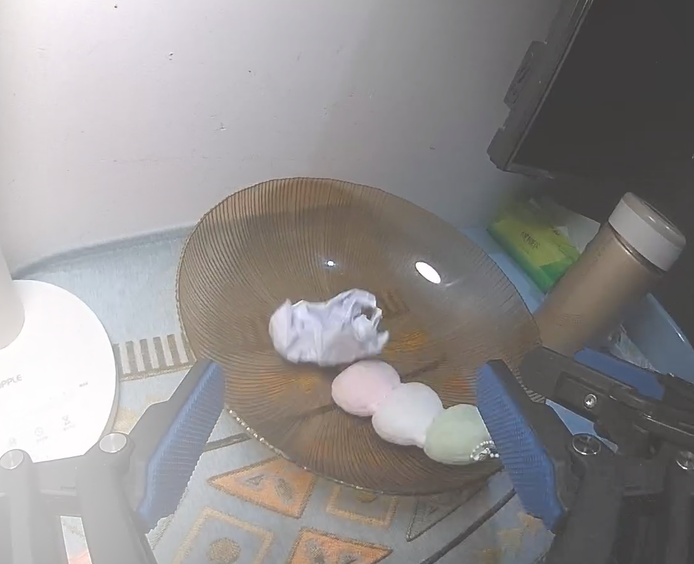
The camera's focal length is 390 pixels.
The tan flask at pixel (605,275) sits 10.2 in from the camera.
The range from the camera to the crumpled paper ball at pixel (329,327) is 10.3 in.
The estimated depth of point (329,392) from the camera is 10.6 in.
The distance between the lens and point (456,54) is 11.8 in.
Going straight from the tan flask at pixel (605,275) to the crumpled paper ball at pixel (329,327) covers 8.6 in.
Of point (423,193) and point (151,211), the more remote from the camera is point (423,193).
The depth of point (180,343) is 10.2 in.
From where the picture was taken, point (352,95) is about 11.3 in away.
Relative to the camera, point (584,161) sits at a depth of 12.2 in.
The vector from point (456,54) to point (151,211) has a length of 11.6 in.
